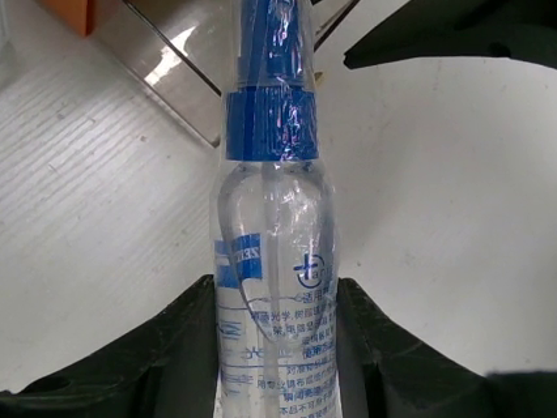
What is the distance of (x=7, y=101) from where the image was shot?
0.792ft

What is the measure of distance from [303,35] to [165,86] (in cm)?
16.3

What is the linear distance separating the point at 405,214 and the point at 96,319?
18.6cm

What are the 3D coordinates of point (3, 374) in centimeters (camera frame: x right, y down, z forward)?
(-12.4, 7.4, 22.9)

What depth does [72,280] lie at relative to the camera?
243 millimetres

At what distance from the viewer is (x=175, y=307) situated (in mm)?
116

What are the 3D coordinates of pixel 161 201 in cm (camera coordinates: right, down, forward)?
(-5.9, -0.3, 26.2)

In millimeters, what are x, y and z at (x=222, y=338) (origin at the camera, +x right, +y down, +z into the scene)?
(-14, 32, 126)

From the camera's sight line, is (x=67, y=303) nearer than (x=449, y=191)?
Yes

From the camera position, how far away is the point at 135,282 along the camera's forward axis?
253mm

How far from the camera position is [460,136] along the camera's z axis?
0.334 m

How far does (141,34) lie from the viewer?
26.6 centimetres

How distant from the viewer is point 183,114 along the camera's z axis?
0.270 metres

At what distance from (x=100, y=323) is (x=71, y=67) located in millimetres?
124

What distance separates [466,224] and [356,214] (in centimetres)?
8.2

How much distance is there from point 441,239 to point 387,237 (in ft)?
0.132

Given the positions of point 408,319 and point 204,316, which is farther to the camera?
point 408,319

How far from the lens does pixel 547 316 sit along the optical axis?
13.68 inches

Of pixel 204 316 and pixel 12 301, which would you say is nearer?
pixel 204 316

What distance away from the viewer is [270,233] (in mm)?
115

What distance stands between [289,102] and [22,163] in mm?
174

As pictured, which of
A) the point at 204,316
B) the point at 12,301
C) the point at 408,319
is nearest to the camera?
the point at 204,316

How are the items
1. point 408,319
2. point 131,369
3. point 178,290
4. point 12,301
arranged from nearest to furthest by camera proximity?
point 131,369 → point 12,301 → point 178,290 → point 408,319
